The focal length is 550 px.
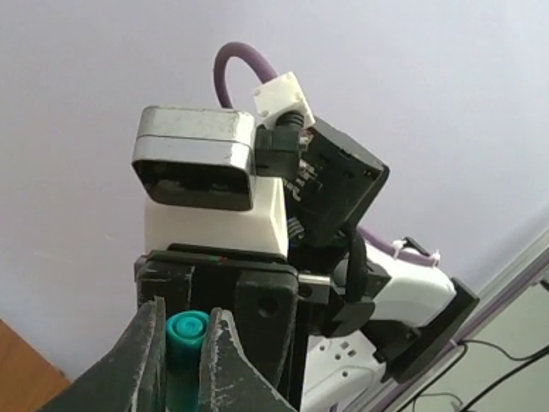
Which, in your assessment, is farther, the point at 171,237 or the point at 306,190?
the point at 306,190

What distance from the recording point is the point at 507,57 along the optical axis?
80.2 cm

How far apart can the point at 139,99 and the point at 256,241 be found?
1.874 feet

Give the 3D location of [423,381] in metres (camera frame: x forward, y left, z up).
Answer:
(0.789, -0.209, -0.248)

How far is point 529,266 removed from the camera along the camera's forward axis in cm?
83.3

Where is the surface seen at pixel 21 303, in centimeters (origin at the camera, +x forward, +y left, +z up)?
(75.8, 36.5, -14.1)

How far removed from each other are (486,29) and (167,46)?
0.434 m

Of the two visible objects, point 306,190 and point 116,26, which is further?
point 116,26

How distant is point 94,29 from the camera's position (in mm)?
720

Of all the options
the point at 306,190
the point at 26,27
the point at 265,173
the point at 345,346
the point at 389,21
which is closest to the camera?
the point at 265,173

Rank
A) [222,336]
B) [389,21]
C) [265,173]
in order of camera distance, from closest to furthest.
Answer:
1. [222,336]
2. [265,173]
3. [389,21]

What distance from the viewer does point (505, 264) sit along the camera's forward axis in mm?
855

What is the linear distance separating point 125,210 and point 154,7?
0.901ft

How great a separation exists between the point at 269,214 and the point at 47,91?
609 mm

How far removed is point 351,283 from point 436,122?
52.2 centimetres

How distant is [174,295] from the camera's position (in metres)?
0.205

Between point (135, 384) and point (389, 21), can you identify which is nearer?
point (135, 384)

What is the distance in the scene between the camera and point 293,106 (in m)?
0.210

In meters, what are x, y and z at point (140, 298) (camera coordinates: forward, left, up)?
(0.205, 0.051, -0.035)

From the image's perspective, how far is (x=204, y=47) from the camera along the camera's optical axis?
74.3cm

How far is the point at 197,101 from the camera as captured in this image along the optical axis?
75.1 cm

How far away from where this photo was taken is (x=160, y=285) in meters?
0.205

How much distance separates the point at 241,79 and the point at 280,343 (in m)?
0.591
